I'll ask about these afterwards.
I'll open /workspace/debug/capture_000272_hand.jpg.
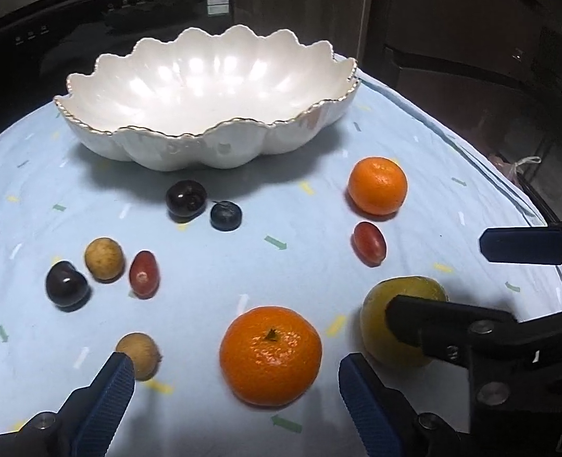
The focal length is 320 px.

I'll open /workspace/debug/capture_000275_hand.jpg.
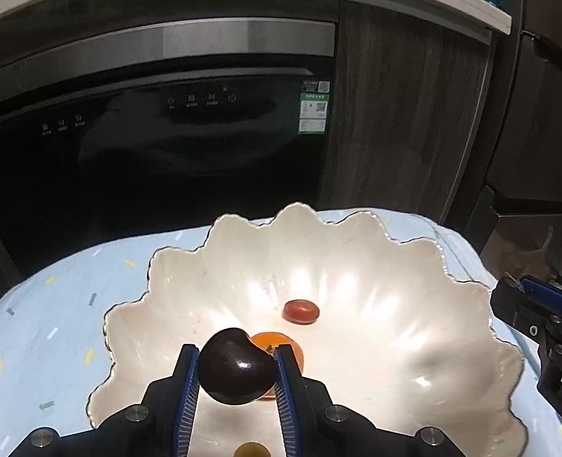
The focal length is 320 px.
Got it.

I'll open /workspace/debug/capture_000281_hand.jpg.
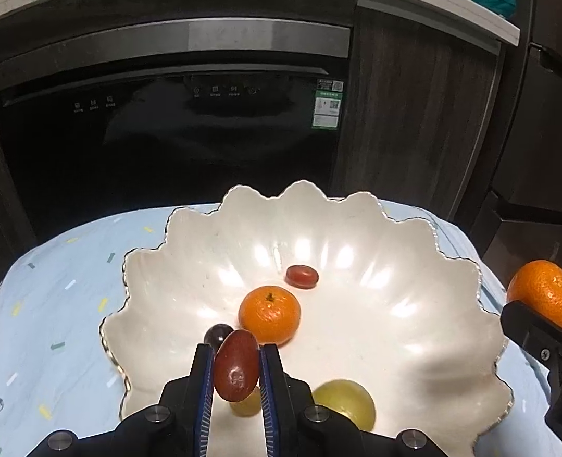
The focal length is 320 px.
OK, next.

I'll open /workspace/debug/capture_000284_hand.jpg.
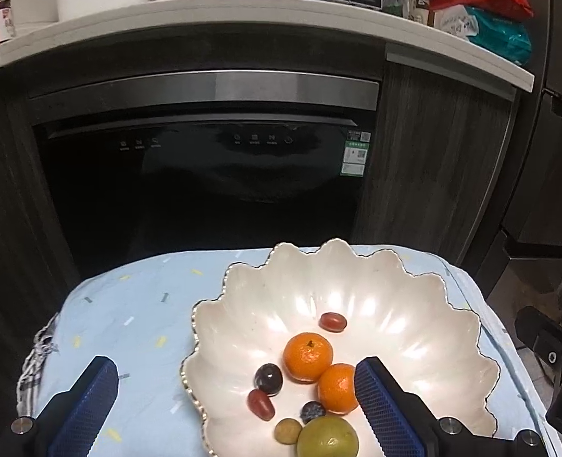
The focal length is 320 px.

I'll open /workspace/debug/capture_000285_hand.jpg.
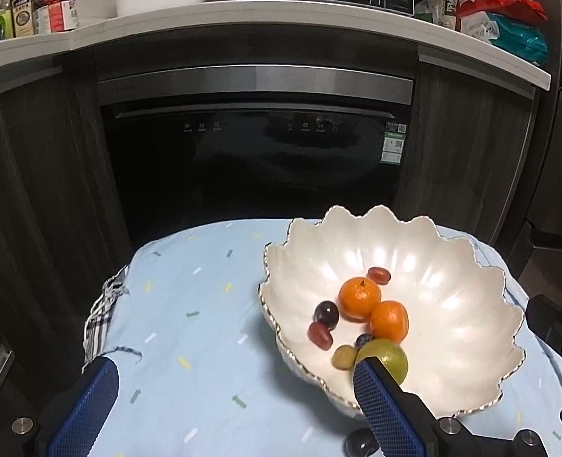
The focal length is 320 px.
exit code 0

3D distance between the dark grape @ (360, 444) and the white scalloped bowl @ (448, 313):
0.202 metres
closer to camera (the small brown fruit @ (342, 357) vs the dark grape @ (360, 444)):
the dark grape
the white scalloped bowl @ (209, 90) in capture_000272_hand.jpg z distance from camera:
0.347 metres
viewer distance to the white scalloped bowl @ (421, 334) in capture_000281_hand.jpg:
0.243 metres
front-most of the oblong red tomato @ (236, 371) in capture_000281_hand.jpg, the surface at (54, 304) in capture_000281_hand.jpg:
the oblong red tomato @ (236, 371) in capture_000281_hand.jpg
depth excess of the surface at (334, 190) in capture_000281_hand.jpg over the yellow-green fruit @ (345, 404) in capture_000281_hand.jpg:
0.433 metres
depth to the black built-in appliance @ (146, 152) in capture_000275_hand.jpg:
0.427 metres
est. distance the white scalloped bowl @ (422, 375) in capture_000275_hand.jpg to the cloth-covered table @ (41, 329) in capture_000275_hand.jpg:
0.334 metres
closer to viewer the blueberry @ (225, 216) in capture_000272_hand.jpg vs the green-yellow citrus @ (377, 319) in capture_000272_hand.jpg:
the green-yellow citrus
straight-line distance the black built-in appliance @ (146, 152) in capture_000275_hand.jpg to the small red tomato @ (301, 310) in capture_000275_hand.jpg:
0.328 metres
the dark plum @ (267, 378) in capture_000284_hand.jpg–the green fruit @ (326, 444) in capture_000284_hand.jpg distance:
0.083 metres
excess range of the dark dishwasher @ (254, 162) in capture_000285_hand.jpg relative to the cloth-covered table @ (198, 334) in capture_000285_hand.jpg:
0.300 metres
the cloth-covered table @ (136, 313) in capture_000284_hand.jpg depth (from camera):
0.321 metres
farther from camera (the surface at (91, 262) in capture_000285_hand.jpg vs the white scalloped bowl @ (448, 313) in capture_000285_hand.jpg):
the surface at (91, 262) in capture_000285_hand.jpg
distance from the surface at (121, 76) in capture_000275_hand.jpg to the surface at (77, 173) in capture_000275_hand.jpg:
0.166 metres
